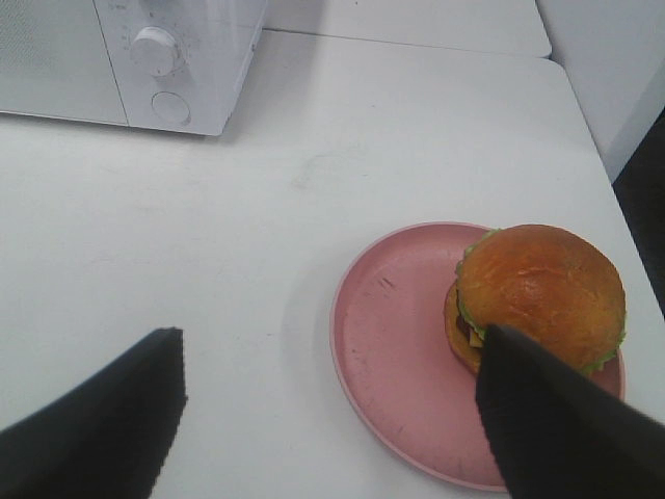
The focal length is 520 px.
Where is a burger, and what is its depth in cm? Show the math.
Position in the image: (540, 293)
Endpoints: (446, 298), (625, 302)
Span in the image = √((625 − 446)² + (302 − 298)²) = 179 px
Real span ≈ 11.9 cm
Distance from the camera = focal length × real span ÷ span in the image = 520 × 11.9 ÷ 179 = 34.6 cm
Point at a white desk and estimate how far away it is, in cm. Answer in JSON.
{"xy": [187, 240], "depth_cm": 45.2}
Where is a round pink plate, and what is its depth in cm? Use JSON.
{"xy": [400, 352], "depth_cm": 39.0}
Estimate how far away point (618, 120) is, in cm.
54.5
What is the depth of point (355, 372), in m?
0.377
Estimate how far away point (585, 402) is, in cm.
8.4
